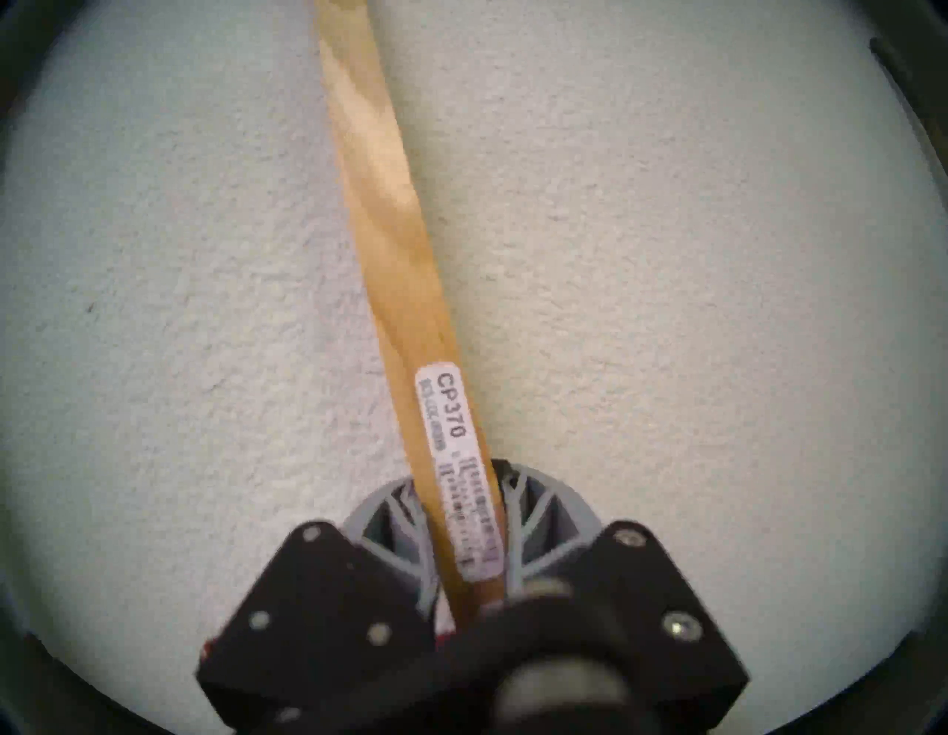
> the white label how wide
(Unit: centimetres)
1.1 centimeters.
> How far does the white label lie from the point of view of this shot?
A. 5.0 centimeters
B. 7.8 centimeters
B
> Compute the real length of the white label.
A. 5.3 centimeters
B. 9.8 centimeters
A
